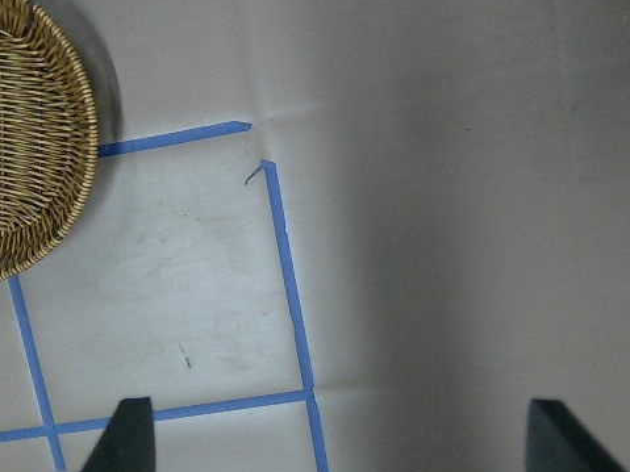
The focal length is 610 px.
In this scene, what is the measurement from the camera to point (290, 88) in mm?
480

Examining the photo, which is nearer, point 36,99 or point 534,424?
point 534,424

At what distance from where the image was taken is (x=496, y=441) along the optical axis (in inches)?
21.17

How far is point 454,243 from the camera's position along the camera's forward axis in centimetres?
50.4

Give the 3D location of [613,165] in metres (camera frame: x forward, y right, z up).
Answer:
(0.490, 0.234, 0.056)

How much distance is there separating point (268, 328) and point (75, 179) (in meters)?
0.201

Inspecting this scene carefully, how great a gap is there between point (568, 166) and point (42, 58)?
1.395ft

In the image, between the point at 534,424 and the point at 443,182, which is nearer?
the point at 534,424

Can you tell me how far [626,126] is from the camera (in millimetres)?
485

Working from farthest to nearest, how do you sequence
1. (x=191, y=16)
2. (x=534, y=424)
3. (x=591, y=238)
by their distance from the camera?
1. (x=591, y=238)
2. (x=191, y=16)
3. (x=534, y=424)

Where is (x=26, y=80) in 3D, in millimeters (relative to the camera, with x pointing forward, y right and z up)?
(474, -232, 125)

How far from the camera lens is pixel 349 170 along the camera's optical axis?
493mm

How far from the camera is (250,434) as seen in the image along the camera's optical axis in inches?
21.25

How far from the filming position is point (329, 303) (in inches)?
20.28

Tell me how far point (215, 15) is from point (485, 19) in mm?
209

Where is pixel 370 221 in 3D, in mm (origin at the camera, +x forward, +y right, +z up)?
(501, 45, 12)

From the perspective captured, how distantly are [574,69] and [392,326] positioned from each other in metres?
0.249

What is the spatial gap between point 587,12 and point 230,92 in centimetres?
28.0

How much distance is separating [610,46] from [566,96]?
1.91 inches

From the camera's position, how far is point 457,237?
503mm

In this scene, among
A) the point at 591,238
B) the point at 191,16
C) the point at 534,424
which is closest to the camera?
the point at 534,424

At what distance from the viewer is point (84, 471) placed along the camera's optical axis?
0.114 metres
